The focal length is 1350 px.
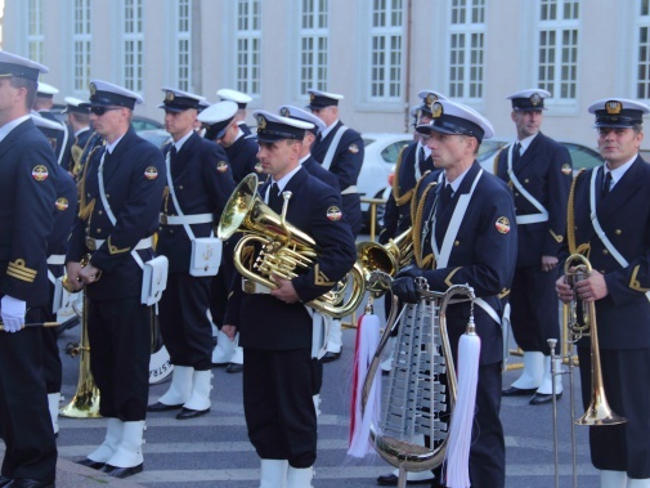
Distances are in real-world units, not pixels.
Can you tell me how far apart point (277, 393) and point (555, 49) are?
2163cm

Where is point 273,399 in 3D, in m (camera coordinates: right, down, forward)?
(-0.26, 0.78, 6.80)

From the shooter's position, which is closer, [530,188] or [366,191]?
[530,188]

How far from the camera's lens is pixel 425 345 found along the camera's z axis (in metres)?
5.90

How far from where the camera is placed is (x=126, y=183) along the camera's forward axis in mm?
7764

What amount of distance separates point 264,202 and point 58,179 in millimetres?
1417

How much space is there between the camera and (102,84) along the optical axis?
26.0 feet

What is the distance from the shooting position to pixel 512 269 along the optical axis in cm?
623

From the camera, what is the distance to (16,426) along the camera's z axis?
269 inches

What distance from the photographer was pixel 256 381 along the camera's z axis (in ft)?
22.4

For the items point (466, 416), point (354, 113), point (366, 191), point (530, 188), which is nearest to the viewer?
point (466, 416)

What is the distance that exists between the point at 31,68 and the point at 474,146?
93.9 inches

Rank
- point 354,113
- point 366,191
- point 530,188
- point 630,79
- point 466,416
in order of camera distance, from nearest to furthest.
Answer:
point 466,416, point 530,188, point 366,191, point 630,79, point 354,113

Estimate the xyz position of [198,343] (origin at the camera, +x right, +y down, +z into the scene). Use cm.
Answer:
(-87, 68, 927)

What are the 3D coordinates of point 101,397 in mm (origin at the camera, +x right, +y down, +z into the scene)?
(-1297, 887, 7840)

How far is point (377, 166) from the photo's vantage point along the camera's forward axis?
2065 centimetres

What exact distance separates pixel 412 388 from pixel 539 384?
13.7ft

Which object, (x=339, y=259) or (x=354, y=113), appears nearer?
(x=339, y=259)

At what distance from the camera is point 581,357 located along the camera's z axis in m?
6.81

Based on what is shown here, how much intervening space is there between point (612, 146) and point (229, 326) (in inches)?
86.0

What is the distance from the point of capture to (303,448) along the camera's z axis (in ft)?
22.1

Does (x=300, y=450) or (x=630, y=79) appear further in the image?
(x=630, y=79)

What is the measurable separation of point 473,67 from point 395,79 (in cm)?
228
